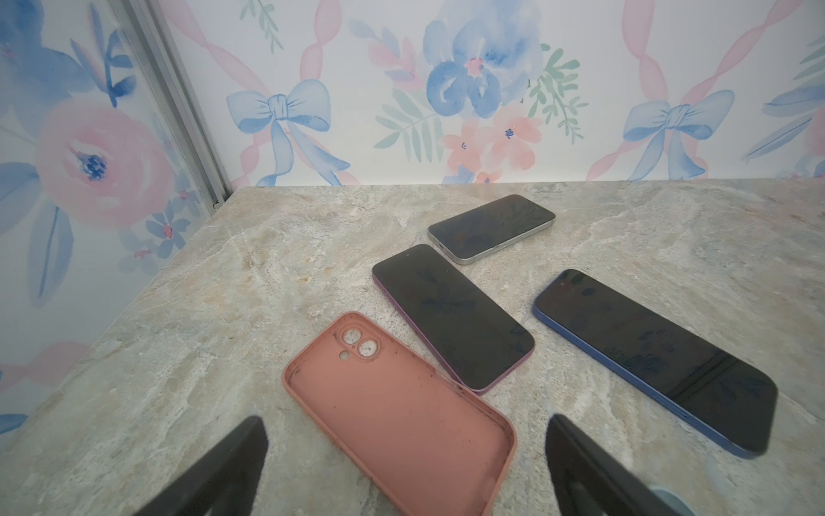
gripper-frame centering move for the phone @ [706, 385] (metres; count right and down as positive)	(0.21, 0.07)
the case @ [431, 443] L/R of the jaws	right
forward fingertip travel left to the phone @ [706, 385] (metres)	0.08
